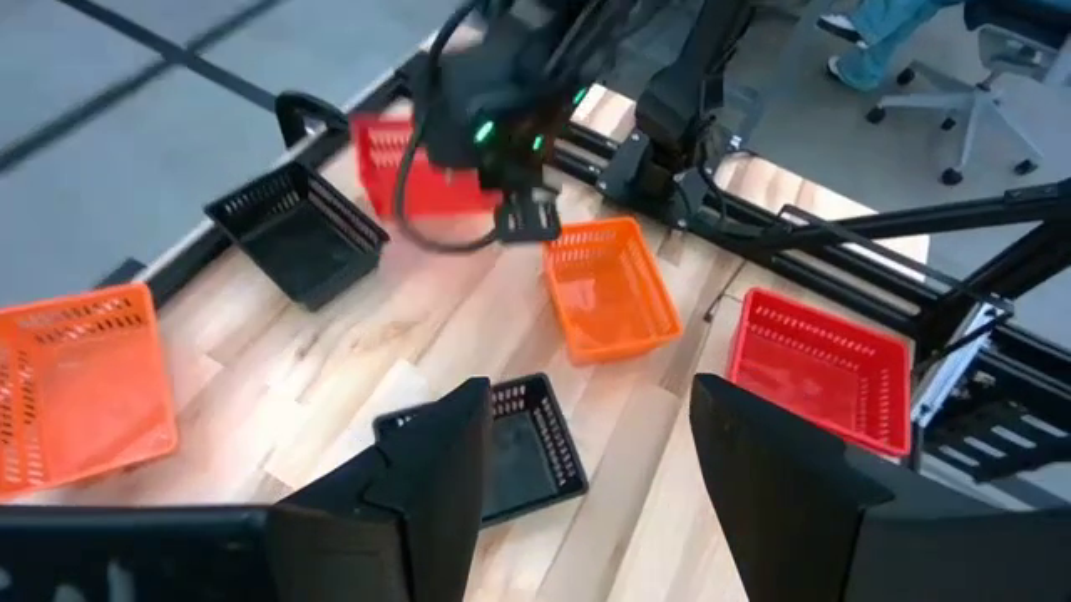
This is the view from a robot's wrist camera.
Prompt: In a selfie-style mirrored version of this photo, is the black basket at (288, 218) on the left side?
Response: no

Prompt: Which half of the photo would a careless crop have to discard to lose the orange basket at (87, 412), left or right?
Response: left

Prompt: Were the photo reflected across its vertical midline, where would the red basket at (815, 362) end up, left or right?
Response: left

Prompt: Hit the black basket at (288, 218) from its left side, as seen in the image: would it move toward the picture's middle?
Response: yes

